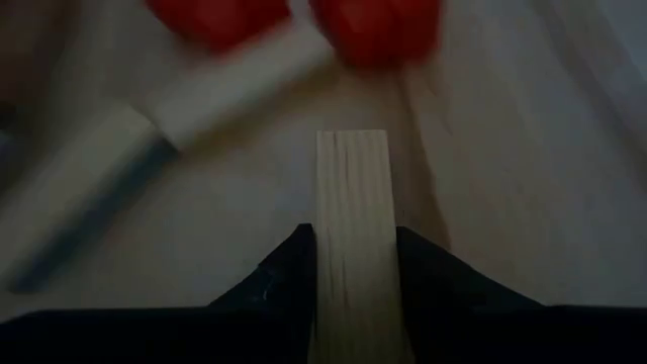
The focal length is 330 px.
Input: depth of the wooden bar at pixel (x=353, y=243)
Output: 95 millimeters
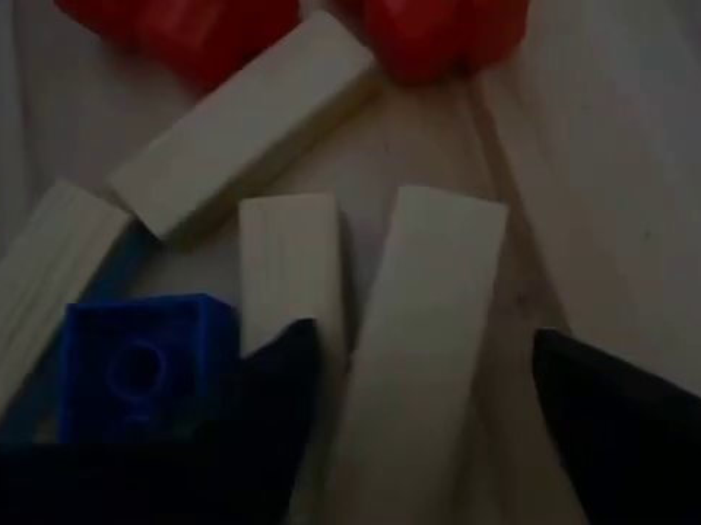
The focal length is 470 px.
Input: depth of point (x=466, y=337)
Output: 97 millimeters
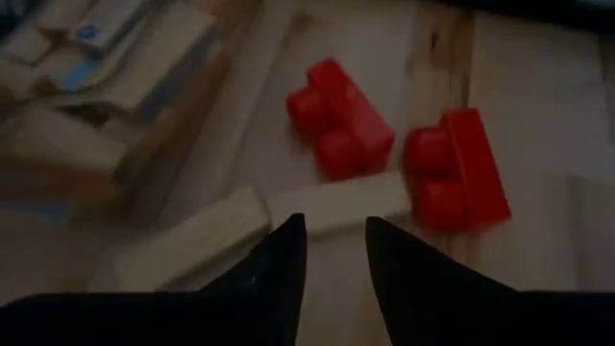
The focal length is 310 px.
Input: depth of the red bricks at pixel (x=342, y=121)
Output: 174 millimeters
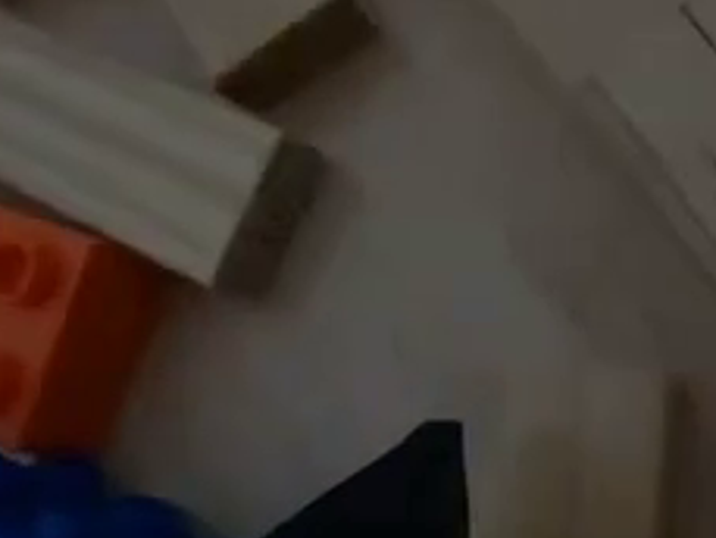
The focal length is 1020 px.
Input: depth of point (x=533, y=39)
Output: 152 millimeters
